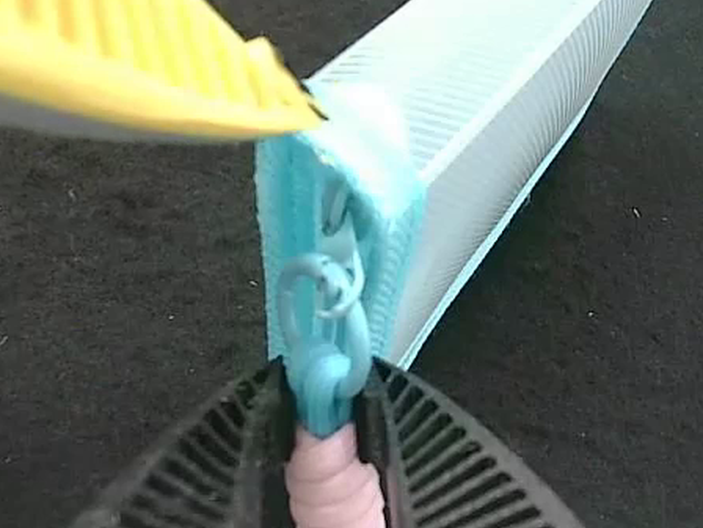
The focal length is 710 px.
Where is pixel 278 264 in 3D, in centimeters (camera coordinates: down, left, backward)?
(0.0, 1.2, -11.8)

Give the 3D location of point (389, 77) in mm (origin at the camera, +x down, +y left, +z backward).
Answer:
(-34, -7, -132)

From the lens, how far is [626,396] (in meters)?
0.244

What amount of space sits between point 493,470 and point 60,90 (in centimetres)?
7.2

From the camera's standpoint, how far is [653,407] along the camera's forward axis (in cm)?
24.4

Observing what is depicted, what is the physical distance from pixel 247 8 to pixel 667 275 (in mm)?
197

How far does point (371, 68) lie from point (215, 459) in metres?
0.074

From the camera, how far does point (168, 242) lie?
22.6 cm

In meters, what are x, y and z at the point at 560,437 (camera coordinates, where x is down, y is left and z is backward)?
(0.057, -0.069, -0.230)

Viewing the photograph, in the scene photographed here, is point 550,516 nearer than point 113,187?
Yes

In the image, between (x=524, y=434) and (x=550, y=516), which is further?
(x=524, y=434)

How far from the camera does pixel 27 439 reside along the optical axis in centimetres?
18.7

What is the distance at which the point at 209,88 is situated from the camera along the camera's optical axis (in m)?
0.086

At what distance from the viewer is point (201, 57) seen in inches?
3.38

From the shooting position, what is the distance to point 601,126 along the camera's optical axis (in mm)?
316

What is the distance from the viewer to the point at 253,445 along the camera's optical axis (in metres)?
0.107

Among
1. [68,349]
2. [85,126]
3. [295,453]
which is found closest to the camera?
[85,126]

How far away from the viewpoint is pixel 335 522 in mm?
130

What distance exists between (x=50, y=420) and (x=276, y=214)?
11.4 centimetres

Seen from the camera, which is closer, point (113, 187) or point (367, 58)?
point (367, 58)

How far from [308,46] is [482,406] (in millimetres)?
156

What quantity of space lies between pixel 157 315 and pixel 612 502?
0.154 meters

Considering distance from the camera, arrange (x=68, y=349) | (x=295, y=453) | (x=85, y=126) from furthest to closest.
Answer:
1. (x=68, y=349)
2. (x=295, y=453)
3. (x=85, y=126)
